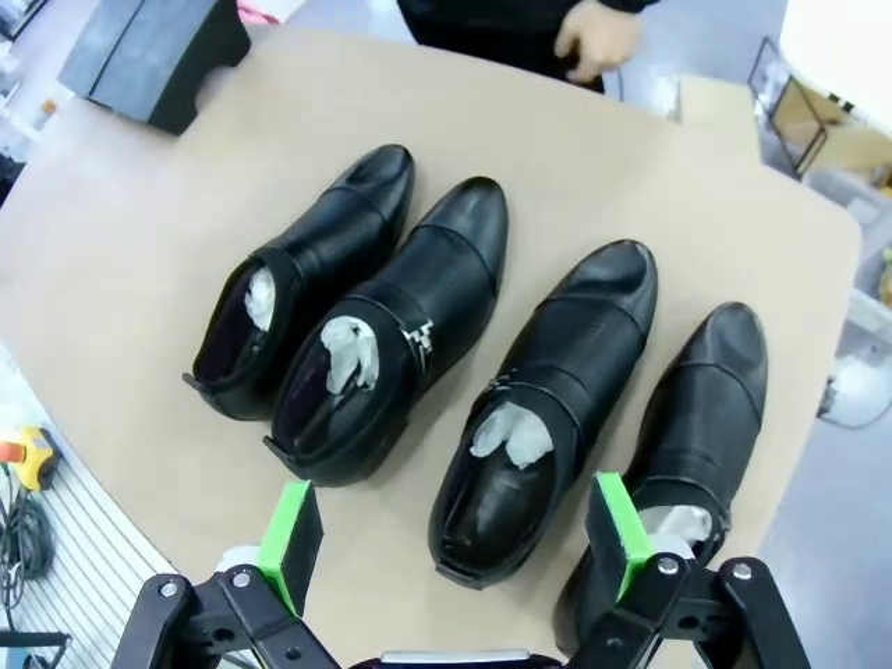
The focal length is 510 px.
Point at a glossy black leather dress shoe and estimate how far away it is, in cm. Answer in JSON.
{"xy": [567, 365], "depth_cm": 30.3}
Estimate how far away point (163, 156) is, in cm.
55.4
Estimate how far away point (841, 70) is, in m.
0.377
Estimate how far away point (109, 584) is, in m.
0.562
